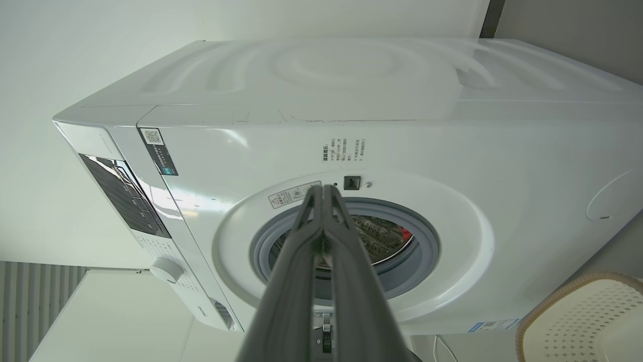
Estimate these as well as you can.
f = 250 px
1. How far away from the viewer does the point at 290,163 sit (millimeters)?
295 mm.
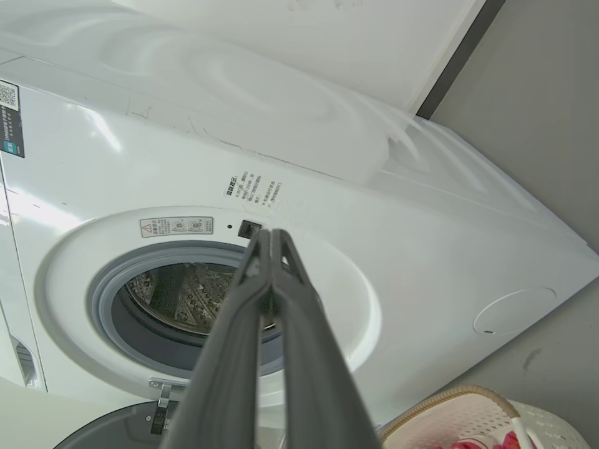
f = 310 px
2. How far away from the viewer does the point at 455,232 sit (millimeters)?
351 mm.
